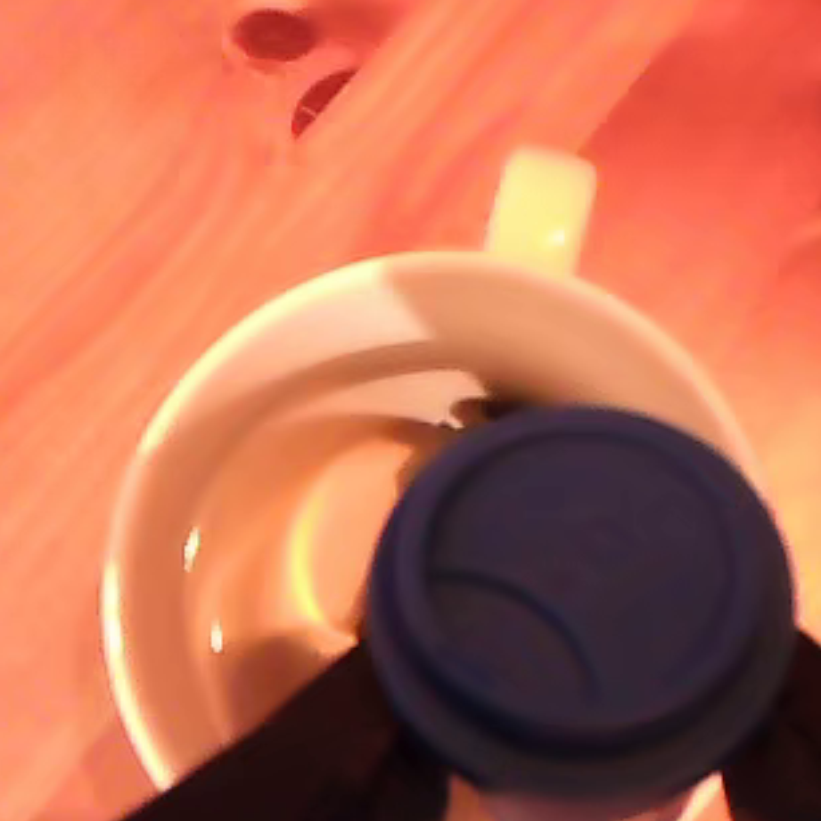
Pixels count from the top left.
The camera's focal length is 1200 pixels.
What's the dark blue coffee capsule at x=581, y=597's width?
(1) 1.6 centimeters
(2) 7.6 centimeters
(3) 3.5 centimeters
(3) 3.5 centimeters

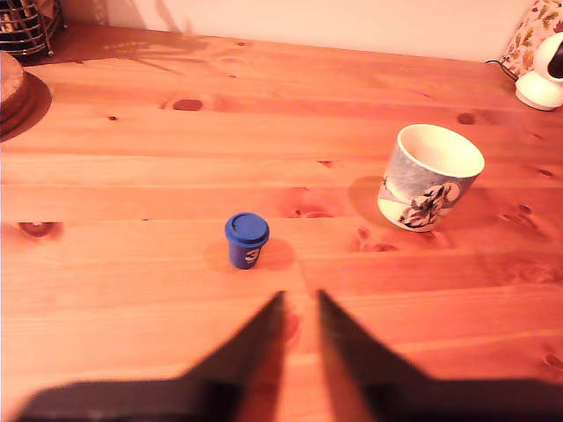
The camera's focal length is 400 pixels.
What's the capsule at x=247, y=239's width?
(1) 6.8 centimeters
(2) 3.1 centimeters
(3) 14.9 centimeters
(2) 3.1 centimeters

